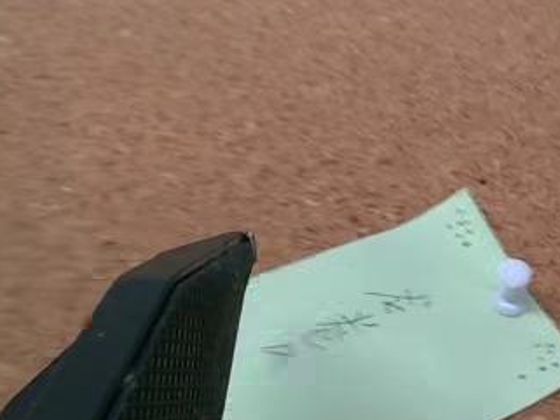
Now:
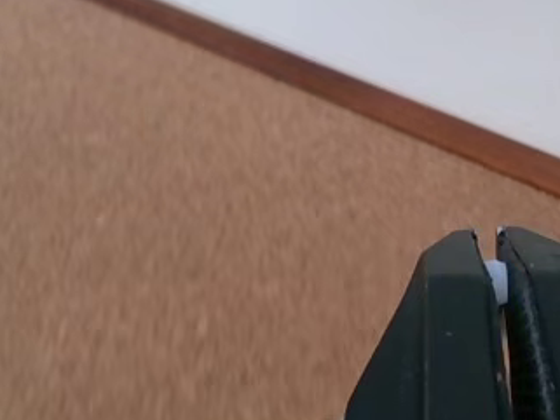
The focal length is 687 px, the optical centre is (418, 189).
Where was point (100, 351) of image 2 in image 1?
[140, 149]
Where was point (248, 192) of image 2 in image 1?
[285, 6]
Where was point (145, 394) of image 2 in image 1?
[196, 188]
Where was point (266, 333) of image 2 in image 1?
[322, 130]
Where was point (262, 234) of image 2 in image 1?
[305, 42]
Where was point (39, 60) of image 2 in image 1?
out of view
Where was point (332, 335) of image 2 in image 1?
[394, 131]
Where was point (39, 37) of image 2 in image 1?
out of view
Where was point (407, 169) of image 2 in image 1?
out of view
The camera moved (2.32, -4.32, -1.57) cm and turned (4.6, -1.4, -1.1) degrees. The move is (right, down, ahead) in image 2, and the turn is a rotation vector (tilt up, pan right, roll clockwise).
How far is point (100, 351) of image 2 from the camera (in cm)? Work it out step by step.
In image 1: (140, 149)
Lens distortion: small
Without the rotation = (140, 149) rotated by (-4.6, 1.4, 1.1) degrees = (160, 199)
Shift in y = 199 - 351 = -152 px
Pixels from centre = 199 - 189 = 10 px
Depth = (focal length × move down - pixels from centre × move ahead) / shift = (687 × (-4.32) - 10 × (-1.57)) / (-152) = (-2967.84 - (-15.7)) / (-152) = -2952.14 / (-152) = 19.4 cm
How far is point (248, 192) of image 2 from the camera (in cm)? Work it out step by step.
In image 1: (285, 6)
Lens distortion: small
Without the rotation = (285, 6) rotated by (-4.6, 1.4, 1.1) degrees = (307, 62)
Shift in y = 62 - 192 = -130 px
Pixels from centre = 62 - 189 = -127 px
Depth = (focal length × move down - pixels from centre × move ahead) / shift = (687 × (-4.32) - (-127) × (-1.57)) / (-130) = (-2967.84 - 199.39) / (-130) = -3167.23 / (-130) = 24.4 cm
